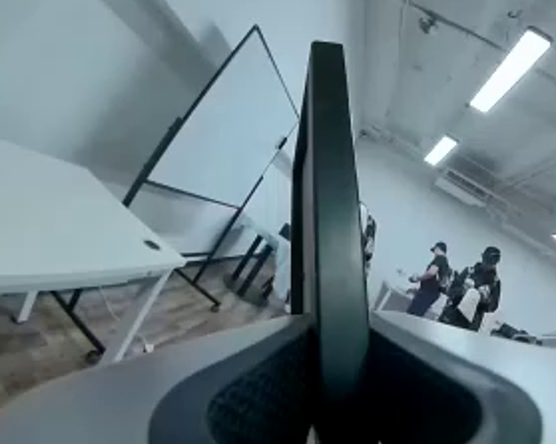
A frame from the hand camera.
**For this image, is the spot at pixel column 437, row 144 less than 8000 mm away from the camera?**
yes

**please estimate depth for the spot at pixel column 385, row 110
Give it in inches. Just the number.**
163.1

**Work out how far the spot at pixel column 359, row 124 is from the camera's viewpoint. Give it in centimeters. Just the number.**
487.8

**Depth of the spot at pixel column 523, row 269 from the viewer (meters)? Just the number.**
4.238

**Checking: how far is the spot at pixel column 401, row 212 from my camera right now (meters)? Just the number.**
4.907

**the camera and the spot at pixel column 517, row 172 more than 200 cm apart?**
yes

